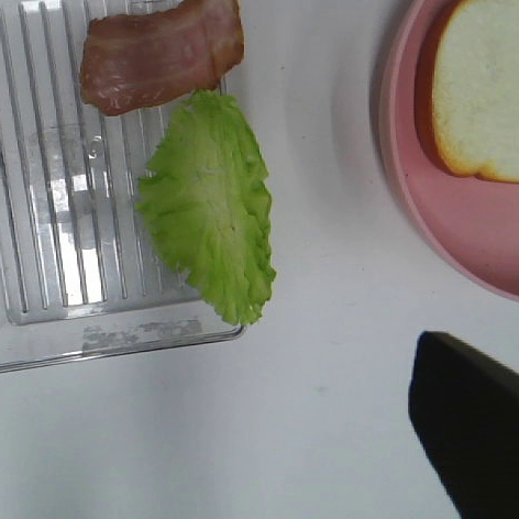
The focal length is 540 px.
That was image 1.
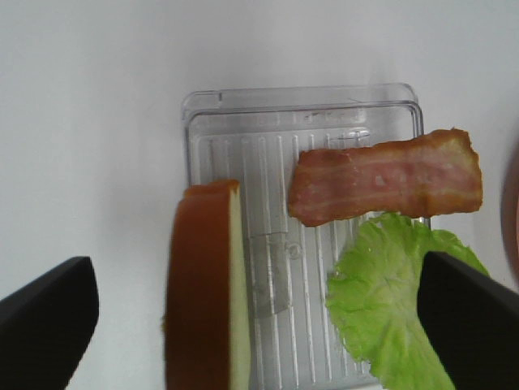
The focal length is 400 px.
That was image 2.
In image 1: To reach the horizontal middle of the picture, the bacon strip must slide right.
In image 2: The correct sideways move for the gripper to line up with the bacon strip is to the right.
